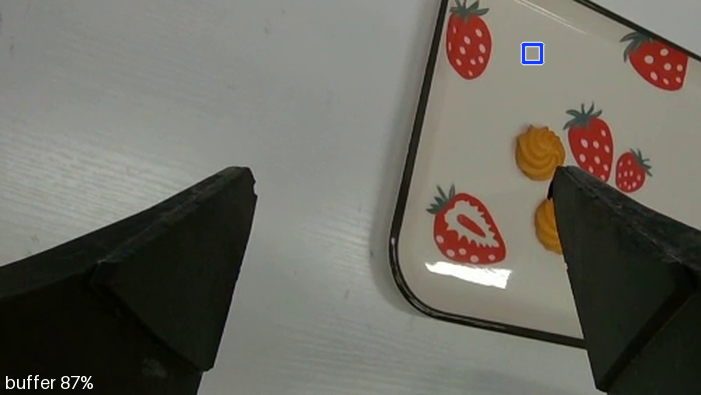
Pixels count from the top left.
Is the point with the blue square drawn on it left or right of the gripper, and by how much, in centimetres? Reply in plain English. For the fingers to line up with the point with the blue square drawn on it, the hand should shift 9.1 cm to the right.
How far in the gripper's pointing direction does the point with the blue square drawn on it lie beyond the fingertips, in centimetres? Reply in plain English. In the pointing direction, the distance still to close between the jaws and the point with the blue square drawn on it is 22.4 cm.
